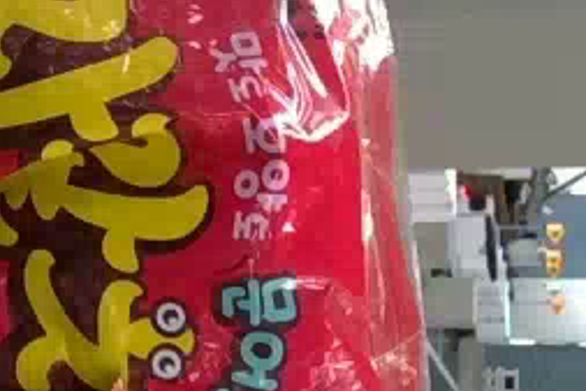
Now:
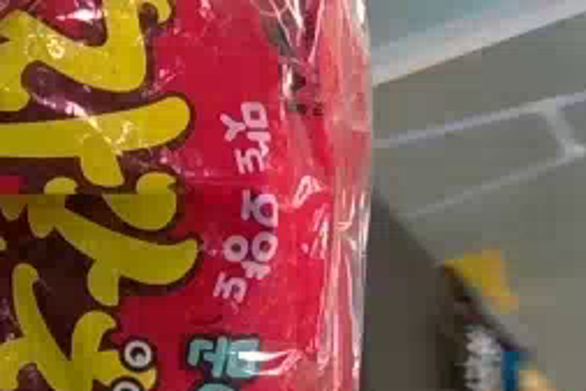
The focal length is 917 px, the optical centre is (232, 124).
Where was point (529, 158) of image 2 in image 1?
out of view
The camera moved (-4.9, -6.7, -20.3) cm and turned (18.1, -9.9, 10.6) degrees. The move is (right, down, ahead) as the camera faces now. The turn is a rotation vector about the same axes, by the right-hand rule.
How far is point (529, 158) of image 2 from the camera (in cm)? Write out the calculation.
Match in image 1: out of view, so can't triangulate
Depth by eye ≈ 181.5 cm
